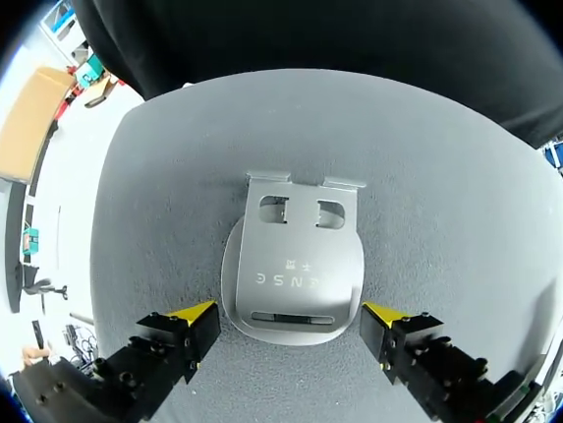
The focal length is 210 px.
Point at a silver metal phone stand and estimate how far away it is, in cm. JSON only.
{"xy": [291, 271], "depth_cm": 10.0}
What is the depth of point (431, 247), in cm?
12.3
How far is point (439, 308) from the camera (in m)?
0.117
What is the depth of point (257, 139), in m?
0.129
